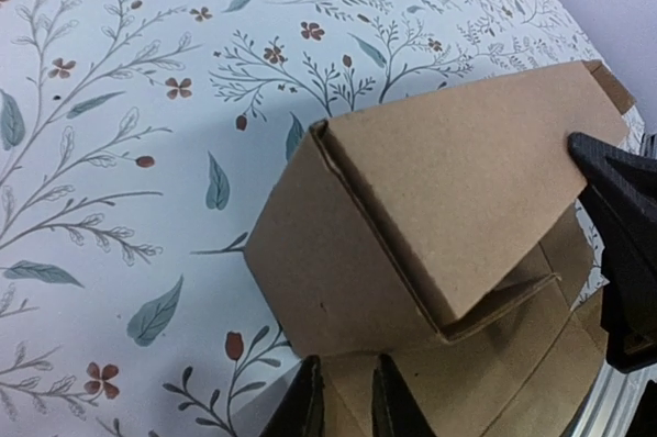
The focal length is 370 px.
Input: Is the box at x=409, y=212 at a distance of less than 70 millimeters from the tips of the gripper fingers?
Output: yep
